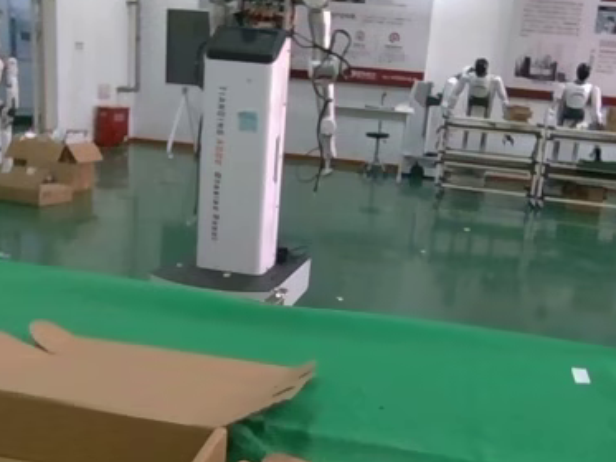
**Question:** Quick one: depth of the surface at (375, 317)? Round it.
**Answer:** The depth is 80 cm.

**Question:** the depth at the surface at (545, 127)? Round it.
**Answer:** 615 cm or so.

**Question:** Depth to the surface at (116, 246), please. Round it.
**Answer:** Maybe 402 cm.

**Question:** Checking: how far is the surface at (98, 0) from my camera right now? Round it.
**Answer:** Around 706 cm.

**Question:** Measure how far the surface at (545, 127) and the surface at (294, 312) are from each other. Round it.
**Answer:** Looks like 593 cm.

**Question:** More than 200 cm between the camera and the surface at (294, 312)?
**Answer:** no

